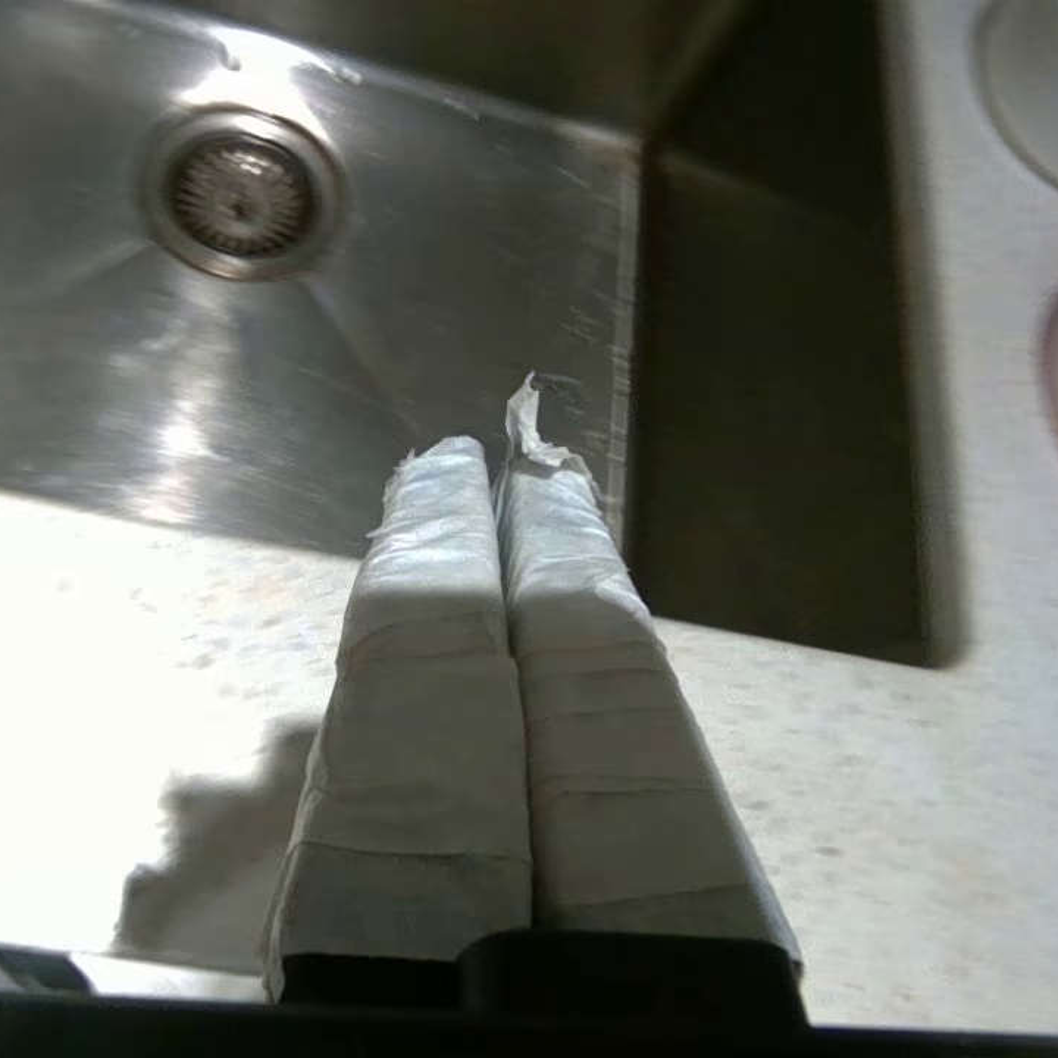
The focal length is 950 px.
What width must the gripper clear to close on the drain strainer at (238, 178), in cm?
11.0 centimetres.
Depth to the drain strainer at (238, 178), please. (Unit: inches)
21.9 inches.
